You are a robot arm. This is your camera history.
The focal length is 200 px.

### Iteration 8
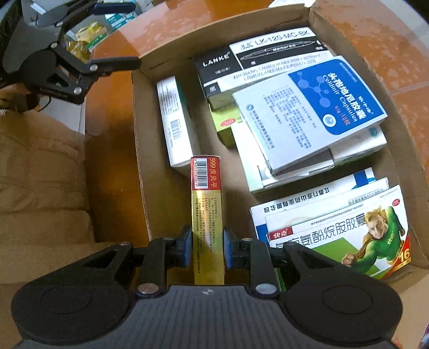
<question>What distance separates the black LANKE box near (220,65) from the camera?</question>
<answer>0.179 m</answer>
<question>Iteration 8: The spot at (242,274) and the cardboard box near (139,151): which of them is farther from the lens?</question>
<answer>the spot at (242,274)</answer>

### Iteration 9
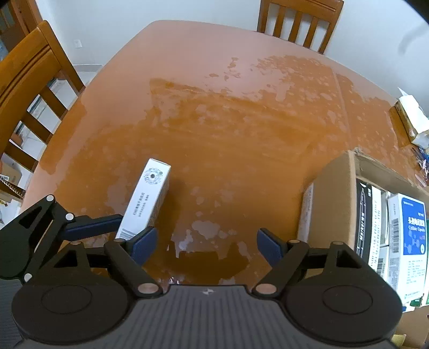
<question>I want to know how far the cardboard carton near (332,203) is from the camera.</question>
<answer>0.144 m</answer>
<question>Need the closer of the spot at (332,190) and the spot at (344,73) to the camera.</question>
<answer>the spot at (332,190)</answer>
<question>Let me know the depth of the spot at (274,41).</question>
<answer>0.367 m</answer>

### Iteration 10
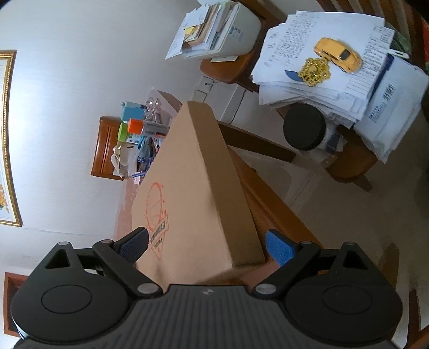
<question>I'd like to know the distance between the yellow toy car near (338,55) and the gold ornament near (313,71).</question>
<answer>0.072 m</answer>
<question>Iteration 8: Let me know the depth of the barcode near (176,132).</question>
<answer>0.194 m</answer>
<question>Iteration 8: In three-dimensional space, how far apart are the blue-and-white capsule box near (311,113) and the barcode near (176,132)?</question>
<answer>0.127 m</answer>
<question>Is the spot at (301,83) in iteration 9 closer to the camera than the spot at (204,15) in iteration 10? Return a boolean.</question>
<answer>true</answer>
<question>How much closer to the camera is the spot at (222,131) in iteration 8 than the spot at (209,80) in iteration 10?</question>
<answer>0.968 m</answer>
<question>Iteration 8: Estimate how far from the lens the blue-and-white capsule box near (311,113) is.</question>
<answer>0.124 m</answer>
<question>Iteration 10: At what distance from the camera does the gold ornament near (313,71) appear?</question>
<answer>0.316 m</answer>
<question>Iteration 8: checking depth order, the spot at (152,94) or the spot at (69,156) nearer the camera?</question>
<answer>the spot at (152,94)</answer>
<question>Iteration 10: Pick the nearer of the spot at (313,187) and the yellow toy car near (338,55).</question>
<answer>the yellow toy car near (338,55)</answer>
